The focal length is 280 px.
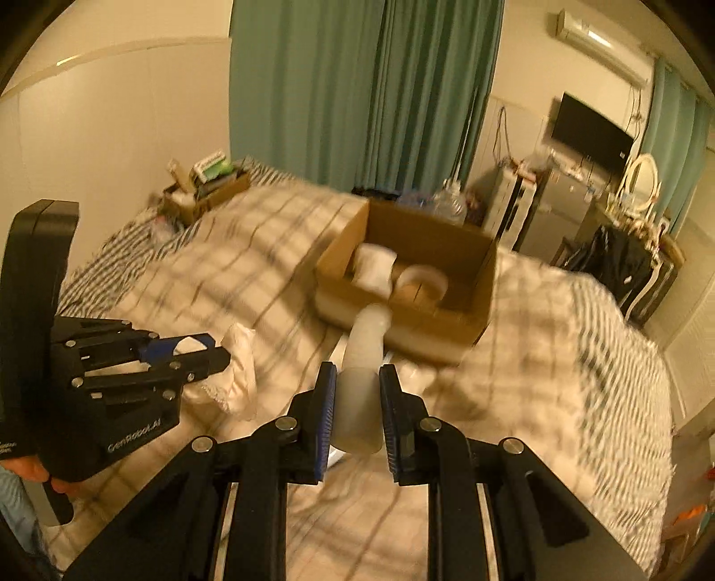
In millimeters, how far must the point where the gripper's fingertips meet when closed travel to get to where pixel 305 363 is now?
229

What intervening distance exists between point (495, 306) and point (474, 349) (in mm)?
91

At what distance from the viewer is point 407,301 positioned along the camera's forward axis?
428mm

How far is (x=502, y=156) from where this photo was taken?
177.3 cm

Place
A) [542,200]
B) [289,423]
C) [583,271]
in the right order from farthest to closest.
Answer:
[542,200]
[583,271]
[289,423]

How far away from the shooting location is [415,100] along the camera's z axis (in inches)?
71.69

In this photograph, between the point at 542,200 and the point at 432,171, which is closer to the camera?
the point at 542,200

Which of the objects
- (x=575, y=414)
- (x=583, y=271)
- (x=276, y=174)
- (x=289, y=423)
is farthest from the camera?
(x=583, y=271)

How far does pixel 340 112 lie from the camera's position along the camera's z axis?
1558mm

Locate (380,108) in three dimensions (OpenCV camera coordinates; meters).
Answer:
(0.197, -1.613, 1.913)

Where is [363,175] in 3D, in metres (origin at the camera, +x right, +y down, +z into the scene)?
(0.053, -1.136, 2.335)

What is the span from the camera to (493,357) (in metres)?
0.362

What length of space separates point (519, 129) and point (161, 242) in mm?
2357

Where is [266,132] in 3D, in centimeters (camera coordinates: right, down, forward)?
(-41.7, -76.9, 104.2)

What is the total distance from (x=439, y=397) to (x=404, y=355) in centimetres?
8.0

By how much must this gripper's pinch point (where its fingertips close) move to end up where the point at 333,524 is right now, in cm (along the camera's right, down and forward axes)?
(-2.0, 14.1, 3.4)

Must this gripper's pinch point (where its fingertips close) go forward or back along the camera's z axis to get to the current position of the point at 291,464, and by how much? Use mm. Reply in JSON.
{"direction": "back", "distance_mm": 66}

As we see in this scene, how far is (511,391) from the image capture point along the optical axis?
289 millimetres

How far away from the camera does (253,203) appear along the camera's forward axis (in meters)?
0.474

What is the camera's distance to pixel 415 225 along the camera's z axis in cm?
43.5

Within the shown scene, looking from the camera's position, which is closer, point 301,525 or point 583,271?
point 301,525

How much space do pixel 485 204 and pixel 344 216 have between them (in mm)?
1818

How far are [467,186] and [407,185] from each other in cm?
54.4

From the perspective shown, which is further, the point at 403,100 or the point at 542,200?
the point at 403,100

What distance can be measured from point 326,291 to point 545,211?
6.297 ft

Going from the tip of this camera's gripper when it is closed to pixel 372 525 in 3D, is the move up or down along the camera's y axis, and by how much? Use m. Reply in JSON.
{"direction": "down", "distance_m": 0.140}

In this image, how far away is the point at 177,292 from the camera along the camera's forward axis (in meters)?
0.313
